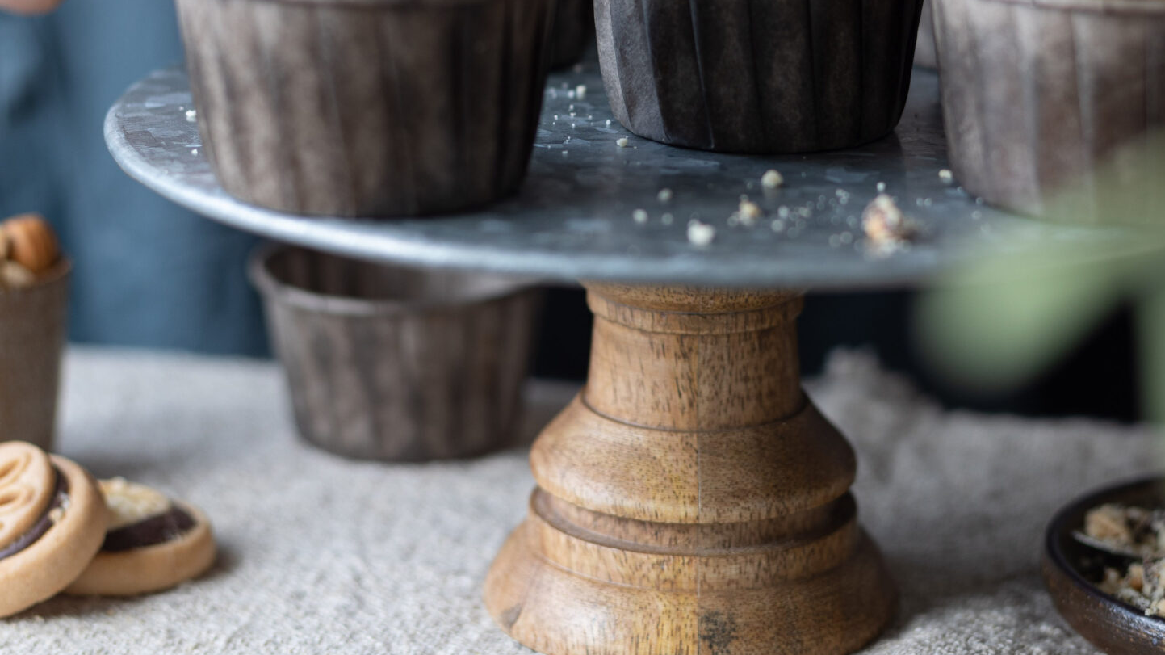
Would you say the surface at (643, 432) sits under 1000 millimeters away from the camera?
Yes
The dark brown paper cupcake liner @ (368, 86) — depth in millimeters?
~479 millimeters
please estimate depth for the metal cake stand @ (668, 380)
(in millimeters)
~524 millimeters
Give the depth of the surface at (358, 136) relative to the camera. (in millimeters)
~479 millimeters
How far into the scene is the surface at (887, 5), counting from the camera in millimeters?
~540 millimeters
